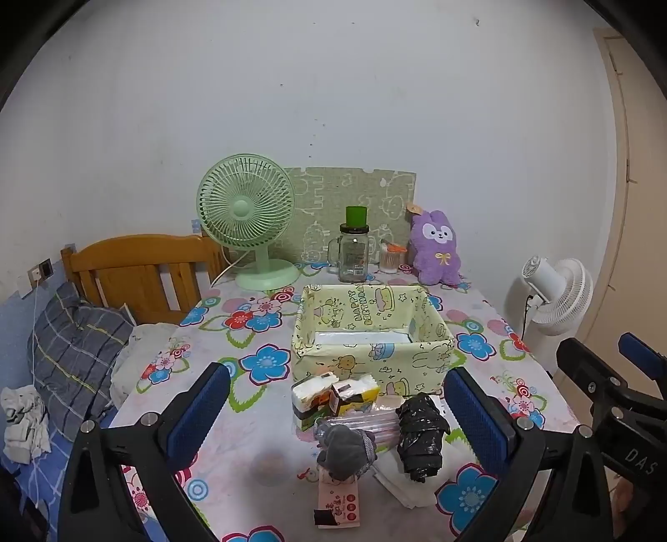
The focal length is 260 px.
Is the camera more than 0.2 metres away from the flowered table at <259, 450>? Yes
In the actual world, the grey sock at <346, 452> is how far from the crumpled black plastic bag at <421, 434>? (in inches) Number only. 3.0
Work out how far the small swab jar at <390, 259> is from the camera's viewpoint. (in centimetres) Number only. 68.8
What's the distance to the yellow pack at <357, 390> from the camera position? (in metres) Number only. 0.254
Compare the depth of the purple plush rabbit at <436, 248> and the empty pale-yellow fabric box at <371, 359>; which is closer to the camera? empty pale-yellow fabric box
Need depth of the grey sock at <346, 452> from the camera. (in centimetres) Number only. 20.5
